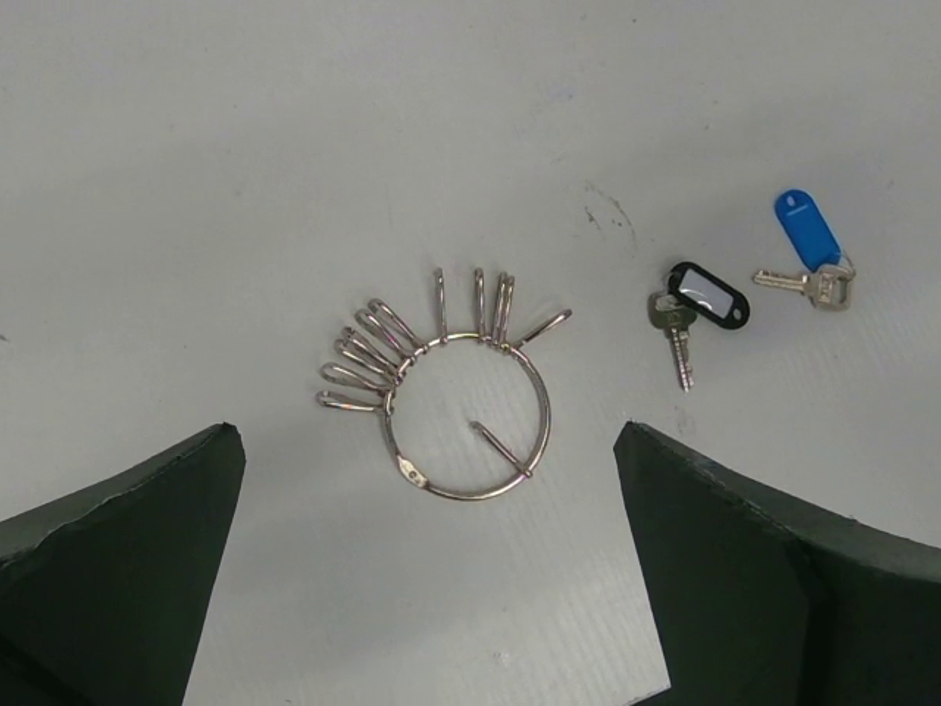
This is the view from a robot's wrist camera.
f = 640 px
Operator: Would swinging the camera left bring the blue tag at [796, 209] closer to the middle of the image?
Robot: No.
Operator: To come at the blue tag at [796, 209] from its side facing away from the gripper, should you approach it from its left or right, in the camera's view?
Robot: Right.
